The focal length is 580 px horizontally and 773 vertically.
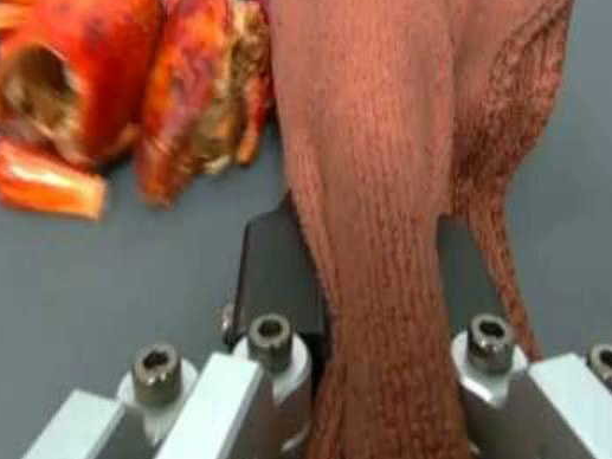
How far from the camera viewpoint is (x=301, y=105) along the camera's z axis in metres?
0.12

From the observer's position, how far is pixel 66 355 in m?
0.13

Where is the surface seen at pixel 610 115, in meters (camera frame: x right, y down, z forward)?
(0.102, -0.029, 0.190)

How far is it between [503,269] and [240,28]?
0.08 meters

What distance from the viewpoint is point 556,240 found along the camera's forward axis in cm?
16.6

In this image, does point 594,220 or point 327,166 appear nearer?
point 327,166

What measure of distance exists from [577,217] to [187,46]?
4.66 inches

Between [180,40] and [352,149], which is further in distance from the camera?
[180,40]

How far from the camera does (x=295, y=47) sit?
0.417 ft

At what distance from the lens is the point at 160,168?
14.5cm

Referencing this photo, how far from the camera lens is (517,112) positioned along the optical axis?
14.6 centimetres

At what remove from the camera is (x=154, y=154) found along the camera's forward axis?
0.476ft

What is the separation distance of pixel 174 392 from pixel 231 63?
0.08 m

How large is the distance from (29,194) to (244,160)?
55 mm

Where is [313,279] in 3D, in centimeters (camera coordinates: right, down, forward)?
(0.1, 0.7, 10.3)

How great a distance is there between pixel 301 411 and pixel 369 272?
20 mm

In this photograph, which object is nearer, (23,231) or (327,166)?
(327,166)

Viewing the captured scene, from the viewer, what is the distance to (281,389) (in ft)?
0.29

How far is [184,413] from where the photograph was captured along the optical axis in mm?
75

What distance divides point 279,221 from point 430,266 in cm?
3.3

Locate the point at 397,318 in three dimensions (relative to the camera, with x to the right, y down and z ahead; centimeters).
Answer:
(1.4, 1.0, 9.1)
